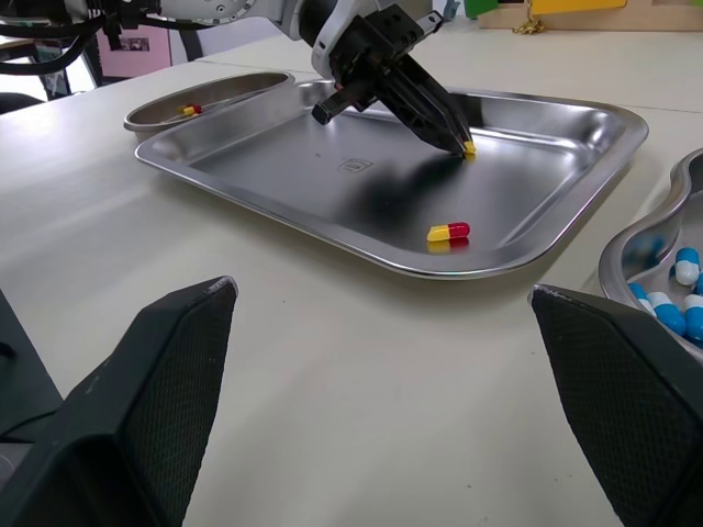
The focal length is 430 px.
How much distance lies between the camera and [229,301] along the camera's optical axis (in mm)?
95

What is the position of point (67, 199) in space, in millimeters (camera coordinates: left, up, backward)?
(219, 52, -331)

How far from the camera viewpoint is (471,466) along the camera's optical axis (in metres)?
0.122

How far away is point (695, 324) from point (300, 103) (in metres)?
0.367

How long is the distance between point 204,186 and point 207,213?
2.1cm

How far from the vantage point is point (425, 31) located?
0.277 metres

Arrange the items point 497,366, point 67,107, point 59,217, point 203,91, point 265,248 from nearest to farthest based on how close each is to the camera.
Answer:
point 497,366
point 265,248
point 59,217
point 203,91
point 67,107

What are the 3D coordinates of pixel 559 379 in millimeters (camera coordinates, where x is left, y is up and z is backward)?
(-45, -24, -91)

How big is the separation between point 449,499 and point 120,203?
0.297m

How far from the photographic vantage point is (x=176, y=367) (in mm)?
68

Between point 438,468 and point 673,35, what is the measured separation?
0.630 meters

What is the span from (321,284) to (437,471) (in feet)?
0.332

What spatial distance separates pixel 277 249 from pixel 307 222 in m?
0.027

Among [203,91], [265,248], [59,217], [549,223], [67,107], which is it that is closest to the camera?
[549,223]

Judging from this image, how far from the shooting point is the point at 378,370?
15.6 cm

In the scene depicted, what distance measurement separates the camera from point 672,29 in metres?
0.521

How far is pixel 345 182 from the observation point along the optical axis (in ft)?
0.949

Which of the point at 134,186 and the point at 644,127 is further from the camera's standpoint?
the point at 134,186

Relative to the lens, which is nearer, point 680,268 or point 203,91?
point 680,268

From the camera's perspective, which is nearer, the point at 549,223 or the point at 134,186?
the point at 549,223

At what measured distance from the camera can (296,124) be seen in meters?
0.406

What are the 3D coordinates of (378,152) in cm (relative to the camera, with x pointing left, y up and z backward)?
(-2.2, 8.7, -32.6)

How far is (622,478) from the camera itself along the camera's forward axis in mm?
70
